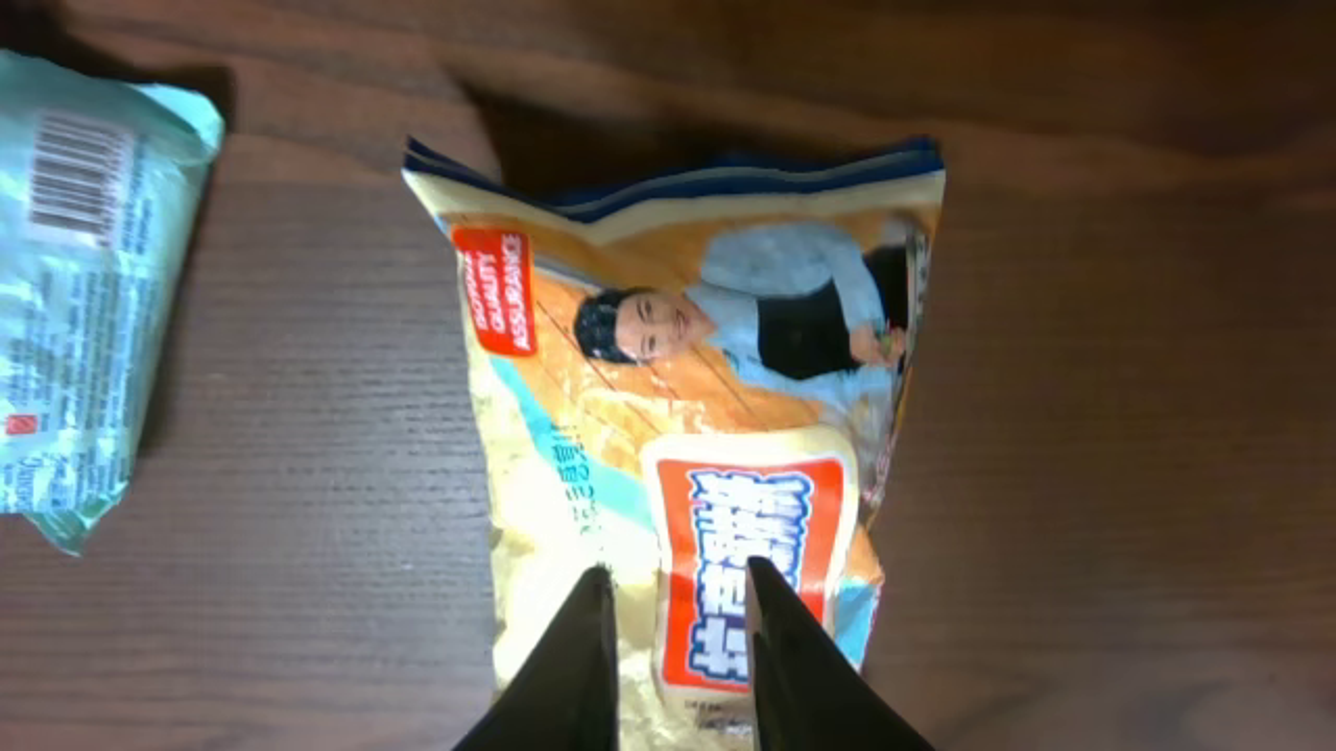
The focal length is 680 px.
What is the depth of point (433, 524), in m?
0.21
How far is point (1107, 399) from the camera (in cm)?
21.3
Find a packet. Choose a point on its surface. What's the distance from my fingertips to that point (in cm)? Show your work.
Where the fingertips would meet: pixel (660, 621), depth ≈ 9.5 cm
Packet: pixel (109, 144), depth ≈ 14.7 cm
Forward = object depth − fingertip depth = 14.7 − 9.5 = 5.2 cm
Right of the fingertips ≈ -12.1 cm
Down from the fingertips ≈ -8.5 cm
Straight-line distance = √(forward² + right² + down²) = √(5.2² + (-12.1)² + (-8.5)²) = 15.7 cm
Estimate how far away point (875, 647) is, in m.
0.24
